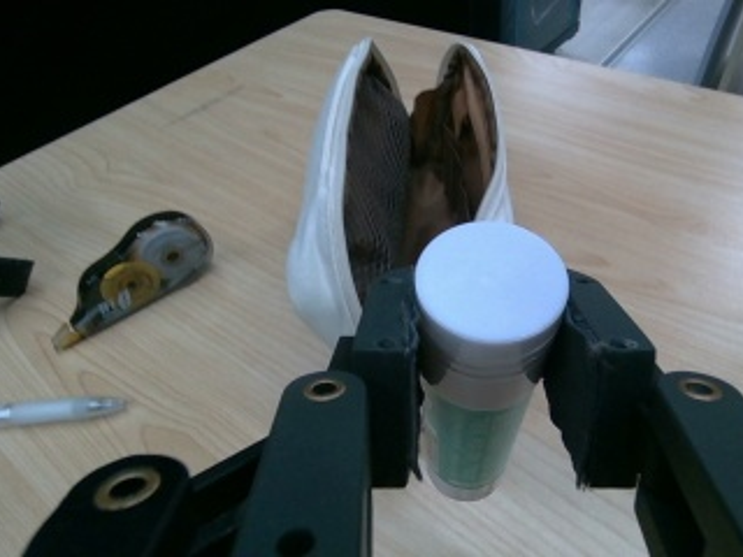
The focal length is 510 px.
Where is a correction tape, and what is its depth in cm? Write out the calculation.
Position in the image: (159, 258)
Edges: (109, 251), (140, 308)
Size in pixels = √((140 - 109)² + (308 - 251)²) = 65 px
Real size ≈ 3.8 cm
Distance = focal length × real size / size in pixels = 510 × 3.8 / 65 = 29.8 cm
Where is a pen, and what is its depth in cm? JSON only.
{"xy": [49, 411], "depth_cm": 24.9}
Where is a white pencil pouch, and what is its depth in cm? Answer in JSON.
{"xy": [405, 179], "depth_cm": 29.3}
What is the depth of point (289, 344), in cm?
27.8
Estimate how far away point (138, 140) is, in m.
0.440
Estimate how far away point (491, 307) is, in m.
0.083
